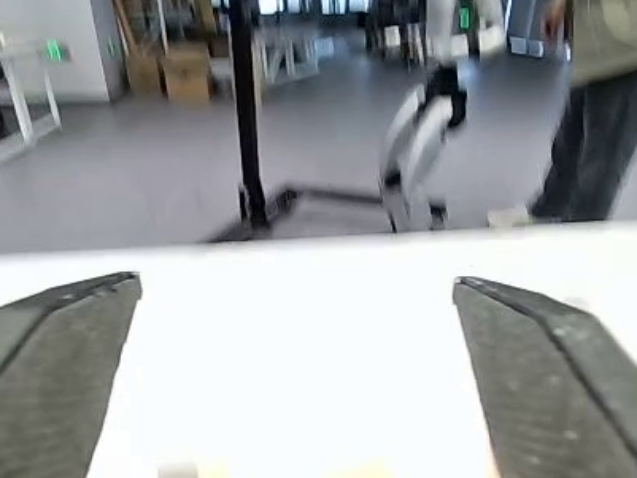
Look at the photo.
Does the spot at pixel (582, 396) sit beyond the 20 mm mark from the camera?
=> yes
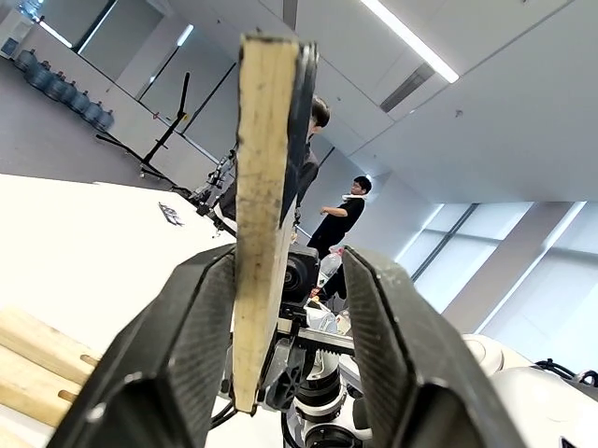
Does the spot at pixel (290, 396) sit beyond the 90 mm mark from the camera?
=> yes
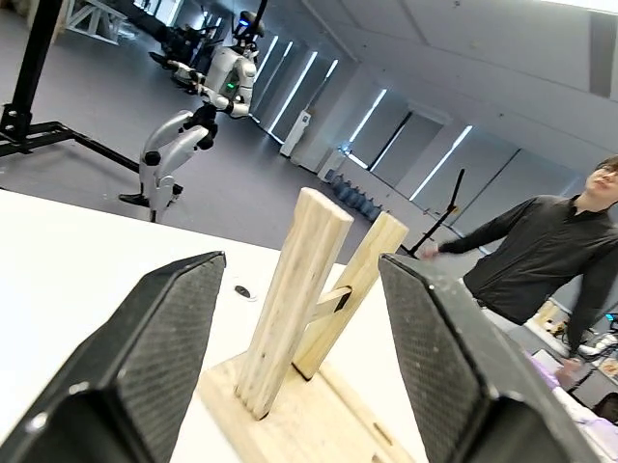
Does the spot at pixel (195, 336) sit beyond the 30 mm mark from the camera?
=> yes
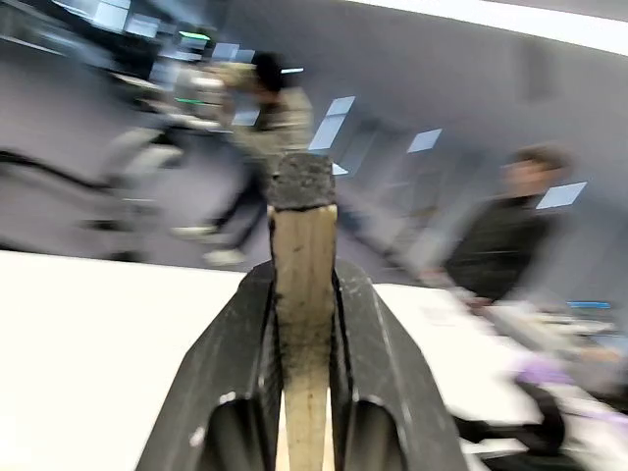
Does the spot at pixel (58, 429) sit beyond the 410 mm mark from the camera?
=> no
